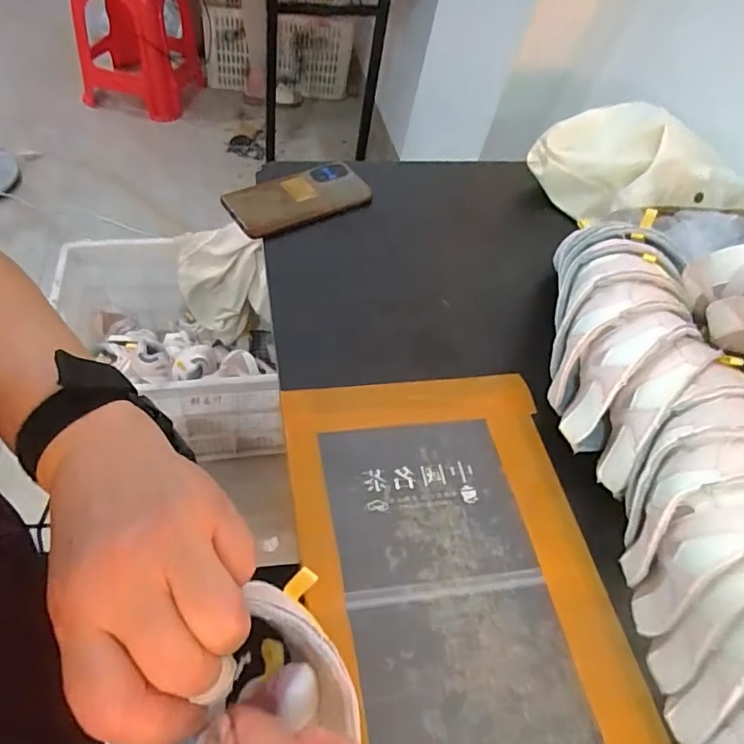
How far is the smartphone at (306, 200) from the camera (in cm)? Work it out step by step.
Edge pixels: (234, 220), (362, 179)
Actual size across the line of sight ≈ 15.6 cm
Size in the image = √((362 - 234)² + (220 - 179)²) = 134 px
Focal length ≈ 520 px
Distance = focal length × actual size / size in the image = 520 × 15.6 / 134 = 60.5 cm
